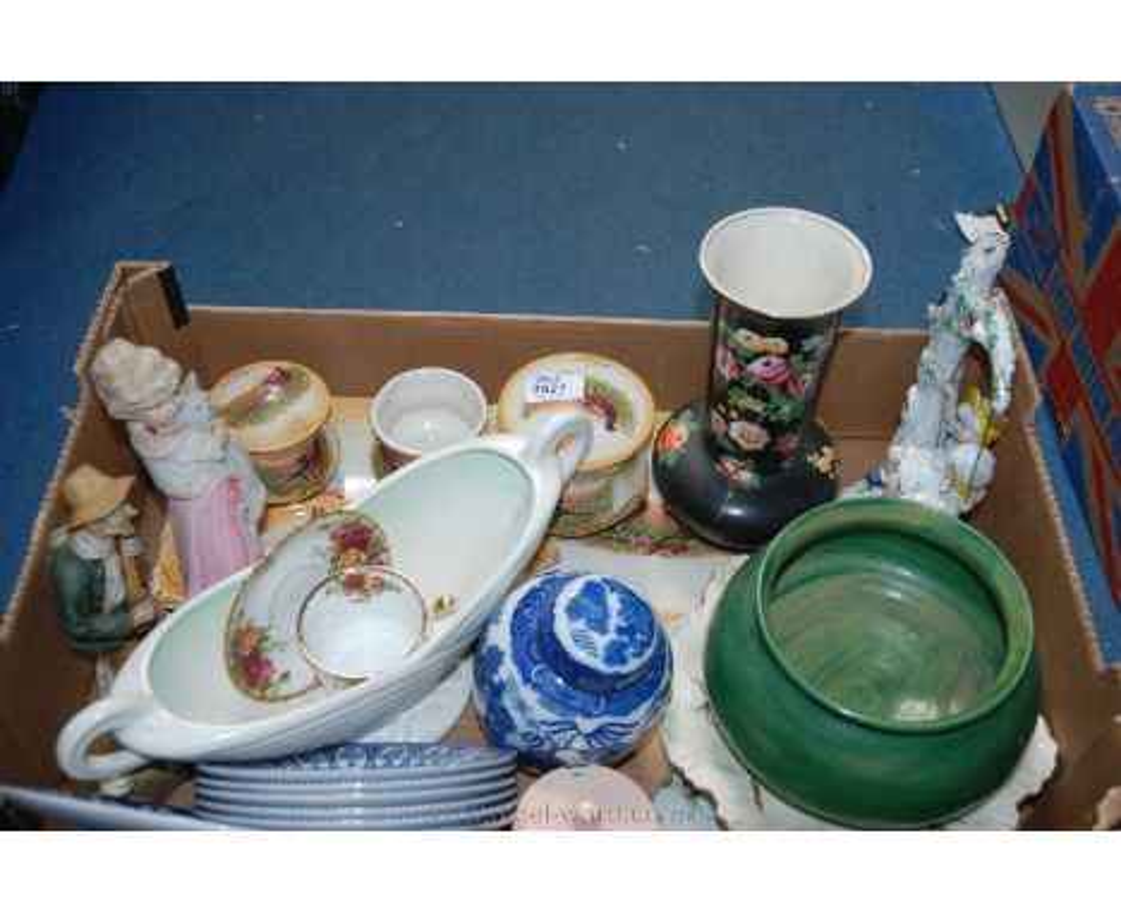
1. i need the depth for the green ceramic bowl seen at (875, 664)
110.0 cm
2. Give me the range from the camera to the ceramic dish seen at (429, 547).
115.8 cm
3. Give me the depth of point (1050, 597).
112.8 cm
